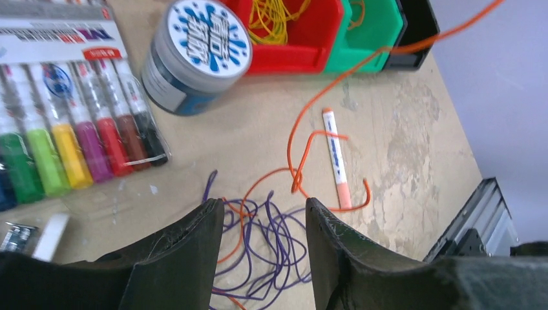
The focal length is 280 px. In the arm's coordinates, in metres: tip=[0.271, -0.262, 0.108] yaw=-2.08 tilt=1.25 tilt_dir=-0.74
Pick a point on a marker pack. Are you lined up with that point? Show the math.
Marker pack: pixel (64, 142)
Going straight down, the gripper lands at: (199, 222)
Offset right in the picture: about -0.097 m
Offset up in the picture: about 0.041 m
Picture right, in the arm's axes = (cos(yaw), sin(yaw)) = (cos(-2.08), sin(-2.08)) = (-0.487, -0.873)
Picture up, in the arm's axes = (-sin(yaw), cos(yaw)) = (0.873, -0.487)
Move = offset right * picture right + offset up * picture up = -0.097 * (-0.487, -0.873) + 0.041 * (0.873, -0.487) = (0.083, 0.065) m
New position = tip + move = (0.271, -0.262) + (0.083, 0.065) = (0.354, -0.197) m
Distance to move = sqrt(0.083^2 + 0.065^2) = 0.105 m
Lined up (within 0.02 m)? 0.105 >= 0.02, so no
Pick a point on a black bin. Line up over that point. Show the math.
Black bin: pixel (417, 26)
Going straight down, the gripper lands at: (199, 222)
Offset right in the picture: about 0.299 m
Offset up in the picture: about 0.320 m
Picture right, in the arm's axes = (cos(yaw), sin(yaw)) = (cos(-2.08), sin(-2.08)) = (-0.487, -0.873)
Picture up, in the arm's axes = (-sin(yaw), cos(yaw)) = (0.873, -0.487)
Move = offset right * picture right + offset up * picture up = 0.299 * (-0.487, -0.873) + 0.320 * (0.873, -0.487) = (0.134, -0.417) m
New position = tip + move = (0.271, -0.262) + (0.134, -0.417) = (0.405, -0.679) m
Distance to move = sqrt(0.134^2 + (-0.417)^2) = 0.438 m
Lined up before moving (within 0.02 m)? 0.438 >= 0.02, so no
